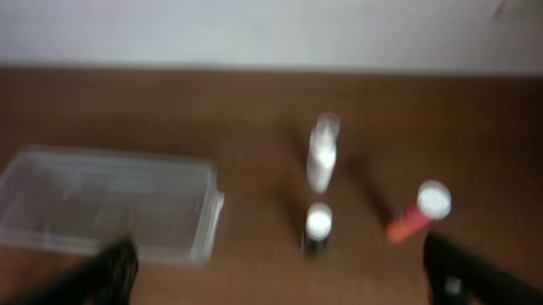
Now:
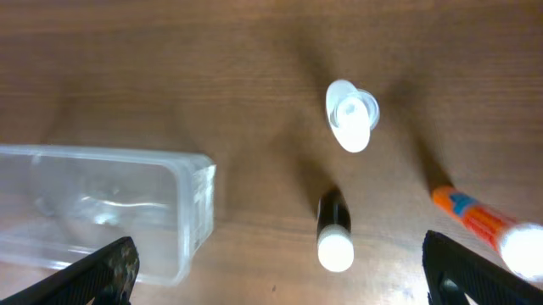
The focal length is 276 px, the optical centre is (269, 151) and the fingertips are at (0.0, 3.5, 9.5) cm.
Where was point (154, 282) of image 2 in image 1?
[166, 261]
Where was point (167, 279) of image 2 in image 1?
[180, 256]
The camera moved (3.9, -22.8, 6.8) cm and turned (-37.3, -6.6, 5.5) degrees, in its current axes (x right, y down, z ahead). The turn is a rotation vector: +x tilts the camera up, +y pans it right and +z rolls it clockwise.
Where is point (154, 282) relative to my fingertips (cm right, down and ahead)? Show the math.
Match in image 1: (166, 261)
Lens distortion: small
Corrected for the turn = (166, 261) rotated by (37.3, 6.6, -5.5) degrees = (207, 81)
Disparity in y = 81 - 282 = -201 px
Pixels from centre = 81 - 151 = -70 px
Depth = (focal length × move down - pixels from centre × move ahead) / disparity = (276 × (-22.8) - (-70) × 6.8) / (-201) = (-6292.8 - (-476)) / (-201) = -5816.8 / (-201) = 28.9 cm
Right of the camera ≈ -12.1 cm
Down from the camera ≈ 13.9 cm
From the fingertips = (right, down, depth) - fingertips = (-12.1, 13.9, 28.9) - (0.0, 3.5, 9.5) = (-12.1, 10.4, 19.4) cm
Between the fingers? no
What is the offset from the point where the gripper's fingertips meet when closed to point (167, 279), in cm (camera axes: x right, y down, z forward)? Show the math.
Match in image 1: (180, 256)
Lens distortion: small
Corrected for the turn = (180, 256) rotated by (37.3, 6.6, -5.5) degrees = (218, 75)
Disparity in y = 75 - 279 = -204 px
Pixels from centre = 75 - 151 = -76 px
Depth = (focal length × move down - pixels from centre × move ahead) / disparity = (276 × (-22.8) - (-76) × 6.8) / (-204) = (-6292.8 - (-516.8)) / (-204) = -5776 / (-204) = 28.3 cm
Right of the camera = (x - centre x) × depth / focal length = (167 - 269) × 28.3 / 276 = -10.5 cm
Down from the camera = (y - centre y) × depth / focal length = (279 - 151) × 28.3 / 276 = 13.1 cm
From the fingertips = (right, down, depth) - fingertips = (-10.5, 13.1, 28.3) - (0.0, 3.5, 9.5) = (-10.5, 9.6, 18.8) cm
Between the fingers? no
